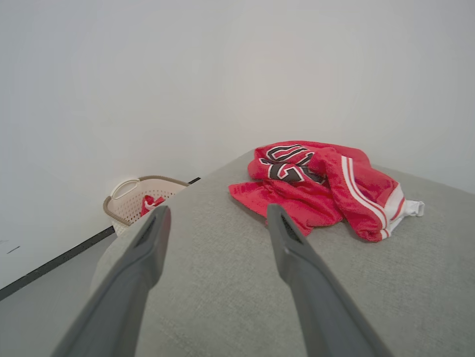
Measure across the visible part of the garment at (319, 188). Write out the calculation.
Physical size ≈ 21.9 cm
Edge pixels: (246, 181), (406, 198)
Size in pixels = √((406 - 246)² + (198 - 181)²) = 161 px
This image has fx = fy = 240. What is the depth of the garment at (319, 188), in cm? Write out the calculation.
Depth = focal length × physical size / size in pixels = 240 × 21.9 / 161 = 32.6 cm
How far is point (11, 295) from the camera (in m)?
0.603
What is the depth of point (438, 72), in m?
0.498
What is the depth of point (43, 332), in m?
0.533
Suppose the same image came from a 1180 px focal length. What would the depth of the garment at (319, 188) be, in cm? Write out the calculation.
Depth = focal length × physical size / size in pixels = 1180 × 21.9 / 161 = 160.5 cm
